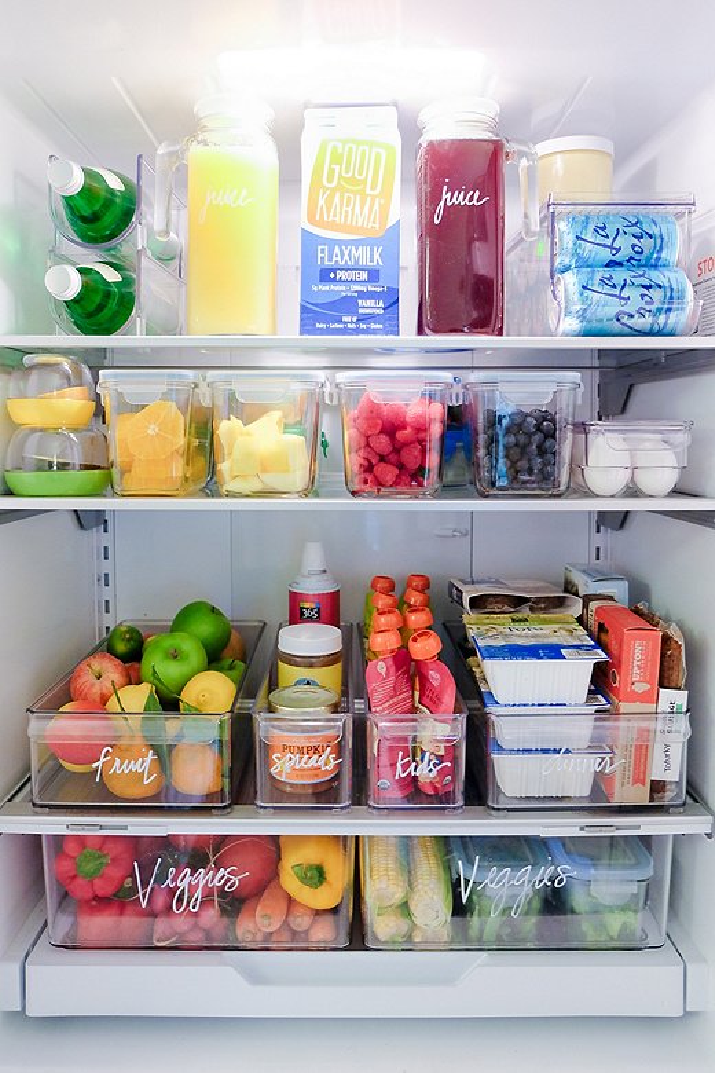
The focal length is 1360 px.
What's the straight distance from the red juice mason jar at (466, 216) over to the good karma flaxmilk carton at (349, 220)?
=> Around 0.4 feet.
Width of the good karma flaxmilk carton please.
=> Around 0.3 feet.
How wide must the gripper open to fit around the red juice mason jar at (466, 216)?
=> Around 0.4 feet.
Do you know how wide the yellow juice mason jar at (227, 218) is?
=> Around 0.4 feet.
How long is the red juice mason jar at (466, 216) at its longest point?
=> Around 0.8 feet.
